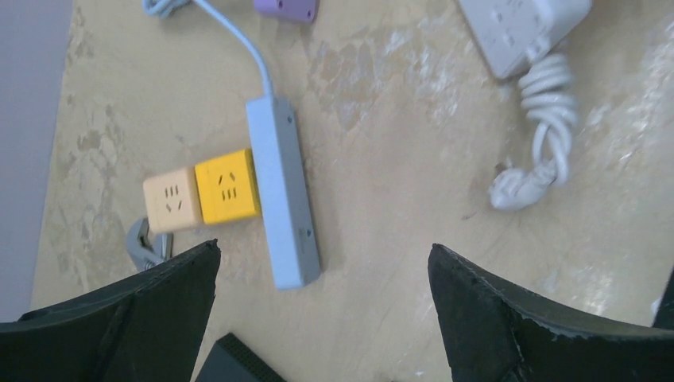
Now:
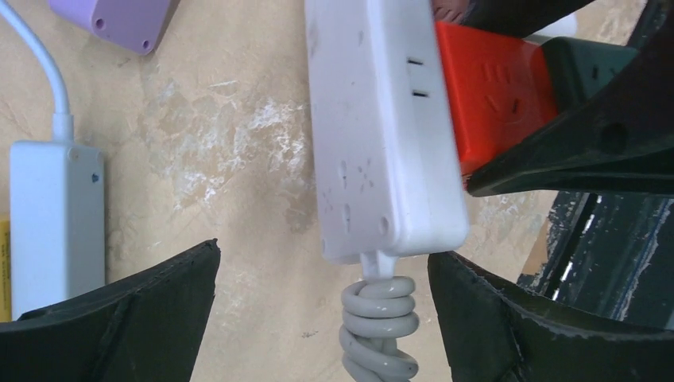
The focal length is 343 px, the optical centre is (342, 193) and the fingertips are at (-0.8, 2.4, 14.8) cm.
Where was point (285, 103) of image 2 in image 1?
[406, 25]
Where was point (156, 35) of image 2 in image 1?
[314, 7]
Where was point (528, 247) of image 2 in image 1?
out of view
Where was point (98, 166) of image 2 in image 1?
[290, 112]
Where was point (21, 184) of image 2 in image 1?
[253, 126]
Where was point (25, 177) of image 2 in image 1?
[254, 121]
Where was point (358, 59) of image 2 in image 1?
out of view
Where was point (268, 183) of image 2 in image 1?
[406, 94]
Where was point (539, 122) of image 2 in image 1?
out of view
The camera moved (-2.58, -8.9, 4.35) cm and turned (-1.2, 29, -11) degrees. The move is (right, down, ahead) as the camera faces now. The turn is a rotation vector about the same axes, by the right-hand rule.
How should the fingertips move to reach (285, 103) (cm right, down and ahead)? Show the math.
In image 1: (406, 25)
Lens distortion: small
With the camera's turn undone = (406, 25) rotated by (1.2, -29, 11) degrees = (262, 12)
Shift in y = 12 − 103 = -91 px
Pixels from centre = 12 − 193 = -181 px
Depth = (focal length × move down − pixels from centre × move ahead) ÷ shift = (343 × (-8.9) − (-181) × 4.35) ÷ (-91) = (-3052.7 − (-787.35)) ÷ (-91) = -2265.35 ÷ (-91) = 24.9 cm
Right of the camera = (x − centre x) × depth ÷ focal length = (285 − 342) × 24.9 ÷ 343 = -4.1 cm
Down from the camera = (y − centre y) × depth ÷ focal length = (103 − 193) × 24.9 ÷ 343 = -6.5 cm
Offset = (right, down, depth) − fingertips = (-4.1, -6.5, 24.9) − (-0.8, 2.4, 14.8) = (-3.3, -8.9, 10.1) cm
Is that point where the fingertips would close? no
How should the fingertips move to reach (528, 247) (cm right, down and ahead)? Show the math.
In image 1: out of view, so can't triangulate
Depth ≈ 28.4 cm
Right of the camera ≈ 15.6 cm
Down from the camera ≈ 4.4 cm
Offset = (right, down, depth) − fingertips = (15.6, 4.4, 28.4) − (-0.8, 2.4, 14.8) = (16.4, 2.0, 13.6) cm
Is that point where the fingertips would close? no
